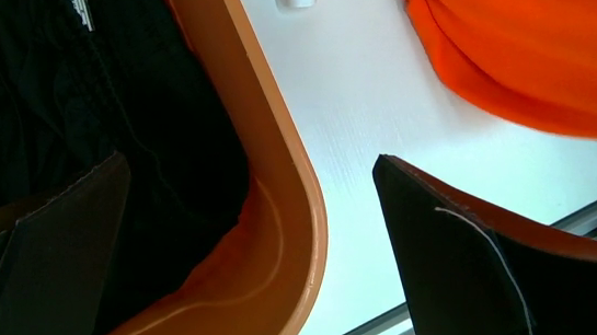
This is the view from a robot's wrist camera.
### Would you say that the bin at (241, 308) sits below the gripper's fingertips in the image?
Yes.

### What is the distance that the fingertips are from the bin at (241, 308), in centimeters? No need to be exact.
Distance is 13 cm.

